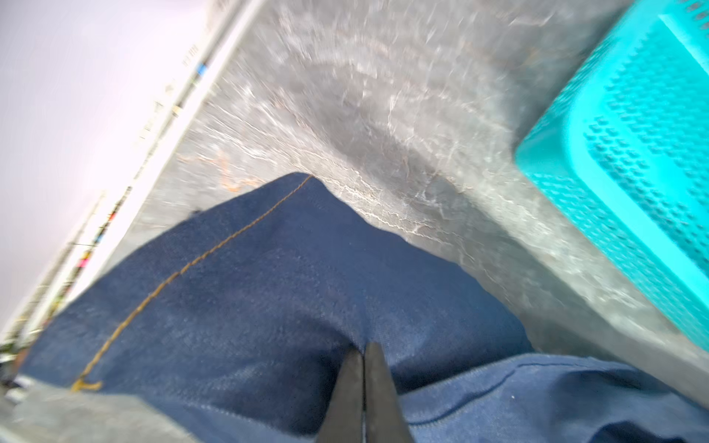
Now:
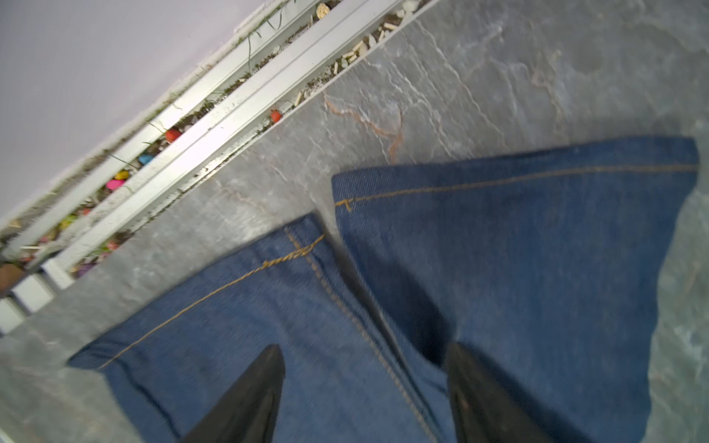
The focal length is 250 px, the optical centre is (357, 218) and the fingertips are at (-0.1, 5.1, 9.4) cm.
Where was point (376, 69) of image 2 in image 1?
[197, 131]
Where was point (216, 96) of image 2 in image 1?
[131, 182]
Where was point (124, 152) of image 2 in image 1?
[84, 239]
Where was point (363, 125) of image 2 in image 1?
[203, 161]
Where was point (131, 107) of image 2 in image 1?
[78, 208]
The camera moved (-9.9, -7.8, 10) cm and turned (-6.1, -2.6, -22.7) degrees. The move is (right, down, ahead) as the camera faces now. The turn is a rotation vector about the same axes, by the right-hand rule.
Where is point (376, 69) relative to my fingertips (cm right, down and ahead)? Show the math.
Match in image 1: (197, 131)
Lens distortion: small
With the camera's turn undone = (197, 131) rotated by (6.1, 2.6, 22.7) degrees = (256, 47)
Disparity in x = 256 − 376 = -120 px
Pixels from centre = 256 − 357 = -101 px
Depth = (focal length × move right − pixels from centre × move ahead) ÷ disparity = (250 × (-9.9) − (-101) × 10) ÷ (-120) = (-2475 − (-1010)) ÷ (-120) = -1465 ÷ (-120) = 12.2 cm
Right of the camera ≈ 0.9 cm
Down from the camera ≈ -6.8 cm
Offset = (right, down, depth) − fingertips = (0.9, -6.8, 12.2) − (-0.1, 5.1, 9.4) = (1.0, -11.9, 2.8) cm
Between the fingers? no
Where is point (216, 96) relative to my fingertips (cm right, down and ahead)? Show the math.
Match in image 1: (131, 182)
Lens distortion: small, but non-square pixels can throw off triangulation
Depth ≈ 17.2 cm
Right of the camera ≈ -9.8 cm
Down from the camera ≈ -7.9 cm
Offset = (right, down, depth) − fingertips = (-9.8, -7.9, 17.2) − (-0.1, 5.1, 9.4) = (-9.7, -13.0, 7.8) cm
Between the fingers? no
